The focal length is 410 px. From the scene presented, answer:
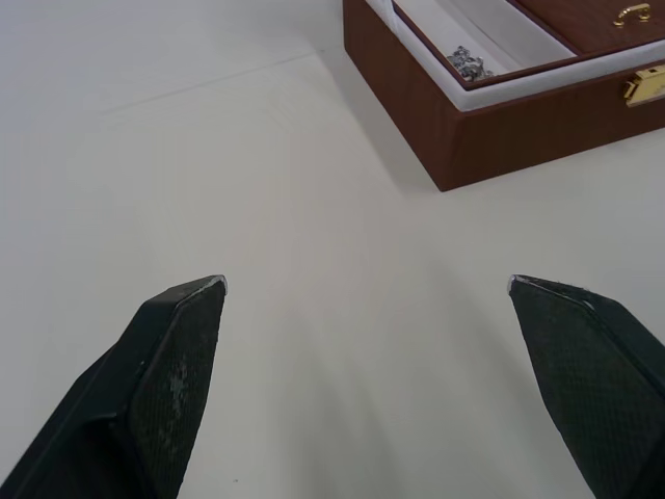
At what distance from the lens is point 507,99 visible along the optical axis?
0.193 meters

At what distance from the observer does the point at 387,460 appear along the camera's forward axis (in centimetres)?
15.4

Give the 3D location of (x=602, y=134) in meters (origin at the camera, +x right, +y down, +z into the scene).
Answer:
(0.154, -0.065, 0.230)

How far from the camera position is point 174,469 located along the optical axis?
69 millimetres

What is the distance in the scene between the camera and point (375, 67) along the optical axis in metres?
0.272

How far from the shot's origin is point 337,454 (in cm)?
15.6

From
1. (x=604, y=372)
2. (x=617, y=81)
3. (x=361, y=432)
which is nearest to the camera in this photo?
(x=604, y=372)

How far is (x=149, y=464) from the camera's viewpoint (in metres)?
0.061

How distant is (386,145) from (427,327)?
0.412 ft

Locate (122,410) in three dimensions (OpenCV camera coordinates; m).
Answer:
(-0.028, 0.022, 0.055)

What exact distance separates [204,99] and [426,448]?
272 mm

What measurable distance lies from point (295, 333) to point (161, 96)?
22.8 cm

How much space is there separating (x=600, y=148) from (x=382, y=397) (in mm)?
197

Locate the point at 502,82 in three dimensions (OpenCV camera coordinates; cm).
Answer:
(7.9, -7.7, 18.8)

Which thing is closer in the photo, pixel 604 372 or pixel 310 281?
pixel 604 372

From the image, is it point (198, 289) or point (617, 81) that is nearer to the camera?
point (198, 289)

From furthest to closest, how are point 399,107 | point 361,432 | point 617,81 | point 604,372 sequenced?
point 399,107 > point 617,81 > point 361,432 > point 604,372

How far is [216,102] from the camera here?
299 mm

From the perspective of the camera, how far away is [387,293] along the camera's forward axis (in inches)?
7.69

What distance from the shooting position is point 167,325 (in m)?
0.069

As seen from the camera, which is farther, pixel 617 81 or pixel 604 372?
pixel 617 81

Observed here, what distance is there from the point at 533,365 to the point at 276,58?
1.014ft
